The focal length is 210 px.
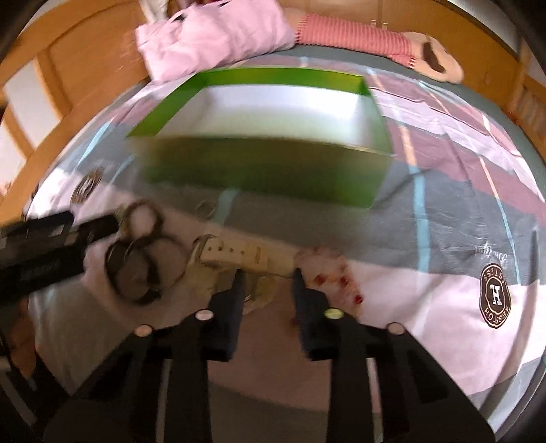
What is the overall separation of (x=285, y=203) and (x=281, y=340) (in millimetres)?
124

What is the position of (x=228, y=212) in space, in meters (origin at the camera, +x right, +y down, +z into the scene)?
(-0.040, -0.010, 0.202)

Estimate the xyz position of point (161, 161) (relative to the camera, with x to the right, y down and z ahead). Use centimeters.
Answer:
(-11.6, -6.5, 19.9)

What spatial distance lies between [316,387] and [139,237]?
216mm

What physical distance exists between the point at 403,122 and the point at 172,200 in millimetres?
378

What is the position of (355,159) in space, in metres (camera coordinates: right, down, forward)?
(0.067, -0.049, 0.149)

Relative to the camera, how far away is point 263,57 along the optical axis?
51.7 centimetres

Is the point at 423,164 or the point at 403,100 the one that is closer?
the point at 423,164

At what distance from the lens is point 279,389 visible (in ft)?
0.381

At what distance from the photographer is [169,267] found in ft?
0.571

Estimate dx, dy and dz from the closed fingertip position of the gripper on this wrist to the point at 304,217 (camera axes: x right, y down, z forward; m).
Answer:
(0.031, -0.041, 0.063)

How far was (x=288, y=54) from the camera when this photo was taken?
536 millimetres

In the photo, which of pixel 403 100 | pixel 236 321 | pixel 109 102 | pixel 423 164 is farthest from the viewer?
pixel 109 102

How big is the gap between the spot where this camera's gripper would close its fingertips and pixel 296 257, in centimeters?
4.9

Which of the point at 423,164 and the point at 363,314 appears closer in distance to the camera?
the point at 363,314

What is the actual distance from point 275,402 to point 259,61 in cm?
71.9

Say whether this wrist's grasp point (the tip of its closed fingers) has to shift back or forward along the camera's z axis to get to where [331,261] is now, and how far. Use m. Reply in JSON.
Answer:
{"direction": "forward", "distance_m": 0.039}

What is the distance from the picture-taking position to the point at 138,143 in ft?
0.588

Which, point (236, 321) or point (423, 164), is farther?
point (423, 164)

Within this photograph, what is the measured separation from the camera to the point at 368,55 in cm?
59.0

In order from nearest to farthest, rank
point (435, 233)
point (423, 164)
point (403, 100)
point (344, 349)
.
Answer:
point (344, 349), point (435, 233), point (423, 164), point (403, 100)

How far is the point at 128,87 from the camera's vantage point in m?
0.456

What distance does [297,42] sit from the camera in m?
0.645

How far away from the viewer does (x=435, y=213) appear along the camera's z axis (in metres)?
0.183

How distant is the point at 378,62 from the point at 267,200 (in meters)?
0.771

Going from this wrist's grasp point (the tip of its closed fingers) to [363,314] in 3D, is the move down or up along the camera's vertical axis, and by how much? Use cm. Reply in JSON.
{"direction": "down", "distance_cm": 3.6}

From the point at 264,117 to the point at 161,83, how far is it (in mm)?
436
